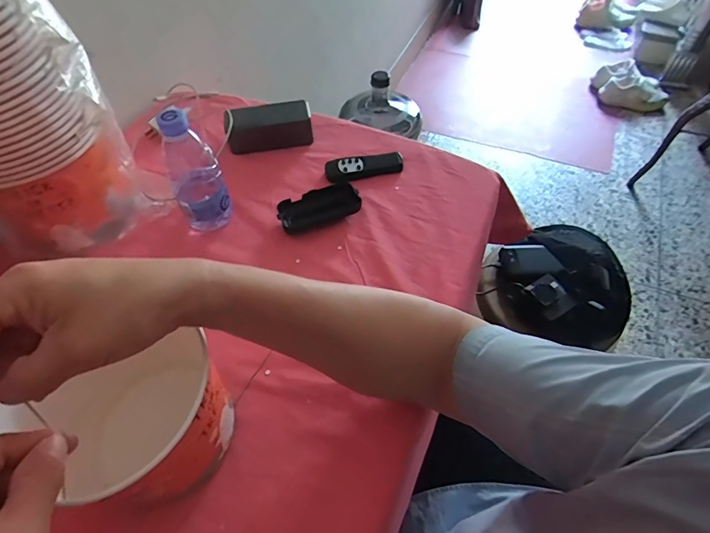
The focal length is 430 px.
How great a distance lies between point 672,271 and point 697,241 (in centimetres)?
16.5

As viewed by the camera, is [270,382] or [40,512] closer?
[40,512]

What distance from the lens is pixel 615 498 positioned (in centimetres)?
24.8

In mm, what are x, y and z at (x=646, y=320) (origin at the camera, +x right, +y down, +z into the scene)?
(849, 158, 1258)

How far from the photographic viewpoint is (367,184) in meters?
0.620

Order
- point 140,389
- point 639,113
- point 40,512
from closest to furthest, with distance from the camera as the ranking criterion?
point 40,512 → point 140,389 → point 639,113

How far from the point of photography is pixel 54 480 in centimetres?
25.3

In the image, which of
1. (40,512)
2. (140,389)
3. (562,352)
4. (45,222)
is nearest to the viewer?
(40,512)

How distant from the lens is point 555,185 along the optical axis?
1594 mm

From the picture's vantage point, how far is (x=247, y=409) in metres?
0.446

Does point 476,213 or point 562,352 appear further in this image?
point 476,213

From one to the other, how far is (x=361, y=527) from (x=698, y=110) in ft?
5.277

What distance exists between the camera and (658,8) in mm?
2088

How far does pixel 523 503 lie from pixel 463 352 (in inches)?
5.25

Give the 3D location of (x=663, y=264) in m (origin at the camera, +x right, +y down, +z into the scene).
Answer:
(0.981, -0.006, 1.375)

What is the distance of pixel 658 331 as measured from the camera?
4.071 ft

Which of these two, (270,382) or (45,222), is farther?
(45,222)

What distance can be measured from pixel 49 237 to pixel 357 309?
0.423 m

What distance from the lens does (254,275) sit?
1.050 ft

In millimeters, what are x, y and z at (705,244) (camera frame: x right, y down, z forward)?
(1137, -73, 1402)

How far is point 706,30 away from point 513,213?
207.1 cm

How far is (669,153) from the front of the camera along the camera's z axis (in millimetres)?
1657

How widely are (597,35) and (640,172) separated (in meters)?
1.099
